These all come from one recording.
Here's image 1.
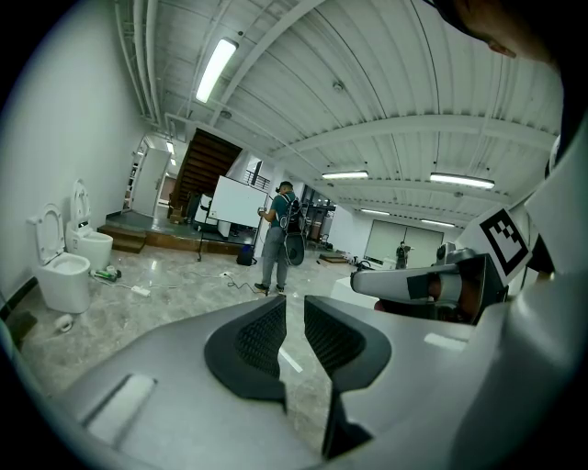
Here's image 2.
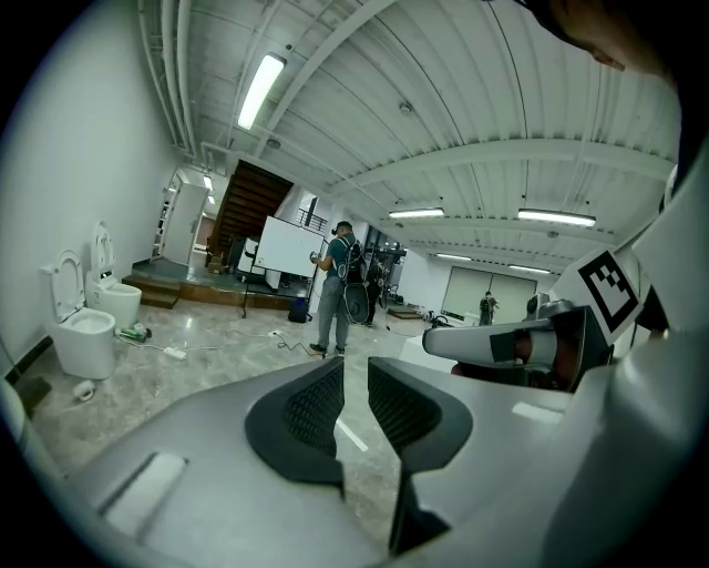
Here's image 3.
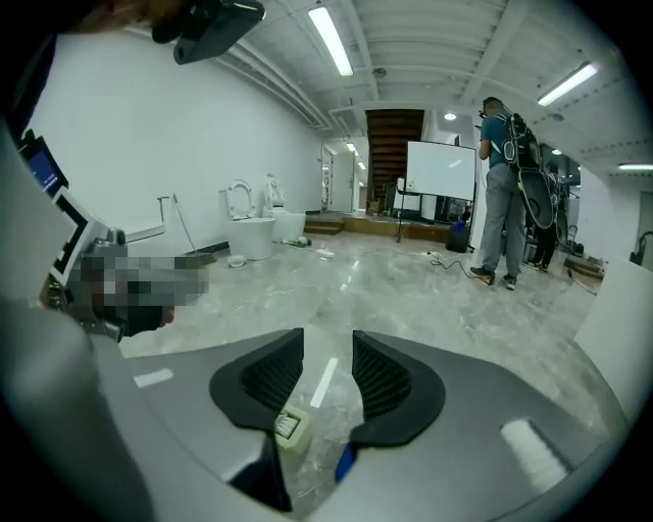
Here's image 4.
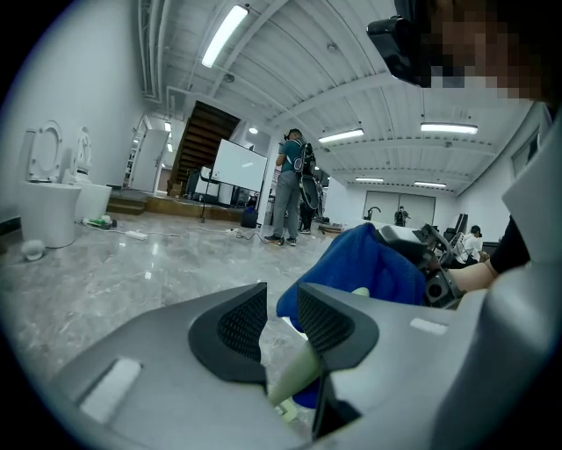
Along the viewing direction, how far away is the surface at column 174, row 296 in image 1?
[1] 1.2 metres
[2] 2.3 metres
1
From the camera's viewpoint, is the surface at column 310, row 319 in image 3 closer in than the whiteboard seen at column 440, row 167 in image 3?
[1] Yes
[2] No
1
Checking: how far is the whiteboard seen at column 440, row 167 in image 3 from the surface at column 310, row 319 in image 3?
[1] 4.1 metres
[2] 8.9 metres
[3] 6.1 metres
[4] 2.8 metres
4
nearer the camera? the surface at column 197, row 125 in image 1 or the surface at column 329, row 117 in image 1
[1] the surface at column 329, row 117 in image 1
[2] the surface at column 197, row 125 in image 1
1
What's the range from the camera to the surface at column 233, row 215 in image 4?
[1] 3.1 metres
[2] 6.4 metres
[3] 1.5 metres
1
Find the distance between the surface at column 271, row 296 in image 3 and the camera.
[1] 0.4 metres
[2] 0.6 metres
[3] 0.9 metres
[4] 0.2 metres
3
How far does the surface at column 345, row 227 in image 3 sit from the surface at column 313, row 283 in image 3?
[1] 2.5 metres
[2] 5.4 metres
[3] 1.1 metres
1
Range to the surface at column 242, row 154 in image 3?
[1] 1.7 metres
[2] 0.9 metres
1
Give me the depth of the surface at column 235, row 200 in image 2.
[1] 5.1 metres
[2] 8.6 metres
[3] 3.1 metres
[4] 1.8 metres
3
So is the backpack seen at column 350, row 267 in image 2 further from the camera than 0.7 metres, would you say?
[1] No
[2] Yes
2
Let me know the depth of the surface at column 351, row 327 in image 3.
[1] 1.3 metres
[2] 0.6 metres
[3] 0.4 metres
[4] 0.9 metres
2
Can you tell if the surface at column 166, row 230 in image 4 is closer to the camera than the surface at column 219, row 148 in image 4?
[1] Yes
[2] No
1
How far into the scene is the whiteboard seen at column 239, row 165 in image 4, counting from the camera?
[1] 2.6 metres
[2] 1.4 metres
1
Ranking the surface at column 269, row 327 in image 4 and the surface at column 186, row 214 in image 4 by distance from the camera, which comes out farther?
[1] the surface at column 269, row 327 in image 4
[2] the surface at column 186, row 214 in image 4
2
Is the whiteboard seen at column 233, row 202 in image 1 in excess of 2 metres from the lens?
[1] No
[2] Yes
2
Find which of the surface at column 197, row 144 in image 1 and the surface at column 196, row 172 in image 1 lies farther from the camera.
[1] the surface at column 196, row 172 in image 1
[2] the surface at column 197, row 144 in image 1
1
